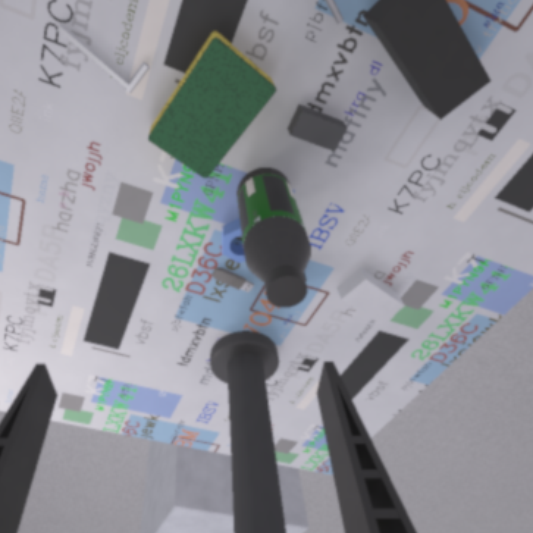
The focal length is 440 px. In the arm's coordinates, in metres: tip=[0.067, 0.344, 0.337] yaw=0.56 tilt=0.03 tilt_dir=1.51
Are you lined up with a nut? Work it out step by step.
Nut: at (232, 248)
Where the gripper would land: (195, 108)
Error right in the picture ≈ 0.033 m
Error up in the picture ≈ -0.151 m
Picture right, in the arm's axes = (cos(yaw), sin(yaw)) = (cos(0.56), sin(0.56)) = (0.847, 0.531)
Picture up, in the arm's axes = (-sin(yaw), cos(yaw)) = (-0.531, 0.847)
Move = error right × picture right + error up × picture up = 0.033 × (0.847, 0.531) + (-0.151) × (-0.531, 0.847) = (0.108, -0.110) m
New position = tip + move = (0.067, 0.344) + (0.108, -0.110) = (0.175, 0.234) m
Distance to move = √(0.108² + (-0.110)²) = 0.154 m
Lined up (within 0.02 m)? 0.154 ≥ 0.02, so no
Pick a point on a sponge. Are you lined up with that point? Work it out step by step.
Sponge: at (212, 106)
Where the gripper would land: (195, 108)
Error right in the picture ≈ 0.014 m
Error up in the picture ≈ 0.001 m
Picture right, in the arm's axes = (cos(yaw), sin(yaw)) = (cos(0.56), sin(0.56)) = (0.847, 0.531)
Picture up, in the arm's axes = (-sin(yaw), cos(yaw)) = (-0.531, 0.847)
Move = error right × picture right + error up × picture up = 0.014 × (0.847, 0.531) + 0.001 × (-0.531, 0.847) = (0.011, 0.008) m
New position = tip + move = (0.067, 0.344) + (0.011, 0.008) = (0.078, 0.352) m
Distance to move = √(0.011² + 0.008²) = 0.014 m
Lined up (within 0.02 m)? 0.014 < 0.02, so yes
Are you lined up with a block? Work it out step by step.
Block: at (316, 128)
Where the gripper would land: (195, 108)
Error right in the picture ≈ 0.104 m
Error up in the picture ≈ -0.023 m
Picture right, in the arm's axes = (cos(yaw), sin(yaw)) = (cos(0.56), sin(0.56)) = (0.847, 0.531)
Picture up, in the arm's axes = (-sin(yaw), cos(yaw)) = (-0.531, 0.847)
Move = error right × picture right + error up × picture up = 0.104 × (0.847, 0.531) + (-0.023) × (-0.531, 0.847) = (0.100, 0.036) m
New position = tip + move = (0.067, 0.344) + (0.100, 0.036) = (0.167, 0.380) m
Distance to move = √(0.100² + 0.036²) = 0.106 m
Lined up (within 0.02 m)? 0.106 ≥ 0.02, so no
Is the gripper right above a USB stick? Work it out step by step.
USB stick: at (232, 279)
Where the gripper would land: (195, 108)
Error right in the picture ≈ 0.034 m
Error up in the picture ≈ -0.196 m
Picture right, in the arm's axes = (cos(yaw), sin(yaw)) = (cos(0.56), sin(0.56)) = (0.847, 0.531)
Picture up, in the arm's axes = (-sin(yaw), cos(yaw)) = (-0.531, 0.847)
Move = error right × picture right + error up × picture up = 0.034 × (0.847, 0.531) + (-0.196) × (-0.531, 0.847) = (0.133, -0.148) m
New position = tip + move = (0.067, 0.344) + (0.133, -0.148) = (0.200, 0.196) m
Distance to move = √(0.133² + (-0.148)²) = 0.199 m
Lined up (within 0.02 m)? 0.199 ≥ 0.02, so no
